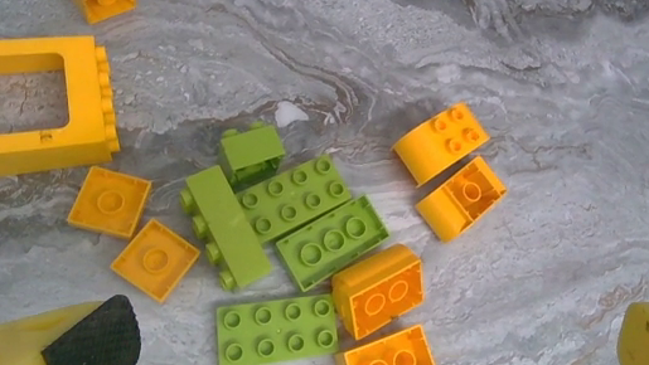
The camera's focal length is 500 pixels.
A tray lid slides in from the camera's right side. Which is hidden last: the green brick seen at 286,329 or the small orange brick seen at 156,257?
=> the small orange brick
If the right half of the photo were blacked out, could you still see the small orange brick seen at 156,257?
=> yes
